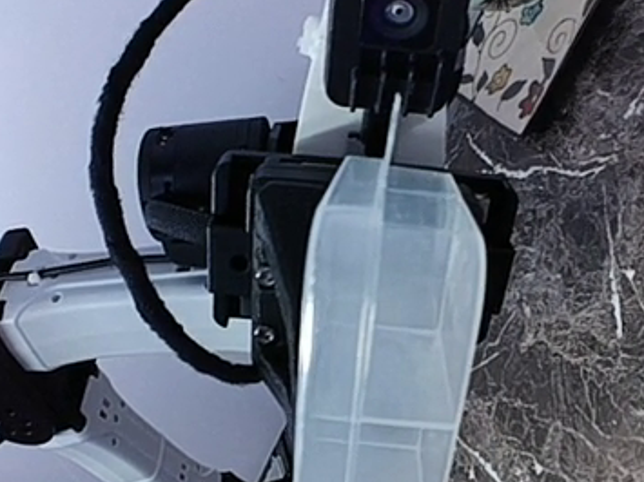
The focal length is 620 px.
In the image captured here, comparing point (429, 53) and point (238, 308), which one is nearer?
point (429, 53)

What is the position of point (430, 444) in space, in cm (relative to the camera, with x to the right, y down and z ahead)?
(1.5, 2.8, 8.1)

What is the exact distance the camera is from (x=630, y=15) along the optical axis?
0.432 metres

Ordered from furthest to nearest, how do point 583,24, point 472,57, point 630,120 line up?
1. point 472,57
2. point 583,24
3. point 630,120

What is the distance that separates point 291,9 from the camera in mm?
667

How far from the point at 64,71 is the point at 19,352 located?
0.397 m

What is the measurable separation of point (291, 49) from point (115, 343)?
1.445 feet

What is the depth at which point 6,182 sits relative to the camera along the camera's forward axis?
65.4cm

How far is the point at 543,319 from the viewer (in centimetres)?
42.3

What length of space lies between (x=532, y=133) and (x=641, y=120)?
133mm

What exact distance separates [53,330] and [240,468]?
549 mm

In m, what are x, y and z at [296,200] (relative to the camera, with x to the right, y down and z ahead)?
(-0.007, -0.012, 0.176)

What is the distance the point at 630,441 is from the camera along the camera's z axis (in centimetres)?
31.1

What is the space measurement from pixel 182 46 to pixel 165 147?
1.400 ft

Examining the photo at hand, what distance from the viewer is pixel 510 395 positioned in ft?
1.395

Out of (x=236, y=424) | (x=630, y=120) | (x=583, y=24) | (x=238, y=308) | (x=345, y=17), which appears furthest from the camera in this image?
(x=236, y=424)

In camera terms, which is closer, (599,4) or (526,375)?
(526,375)

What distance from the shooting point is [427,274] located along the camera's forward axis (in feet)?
0.252

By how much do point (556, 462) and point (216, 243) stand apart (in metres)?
0.276

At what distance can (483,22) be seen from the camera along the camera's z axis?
0.647 m

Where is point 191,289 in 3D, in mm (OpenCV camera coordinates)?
(-69, 25, 322)

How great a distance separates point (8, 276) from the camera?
359mm
